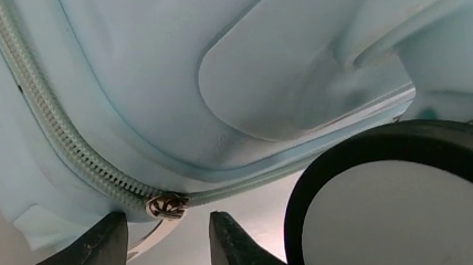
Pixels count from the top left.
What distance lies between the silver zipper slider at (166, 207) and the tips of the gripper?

Roughly 5 millimeters.

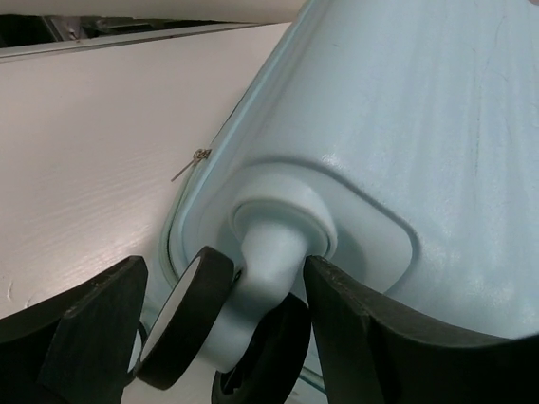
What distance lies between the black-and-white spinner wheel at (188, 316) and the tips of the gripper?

Roughly 32 millimeters.

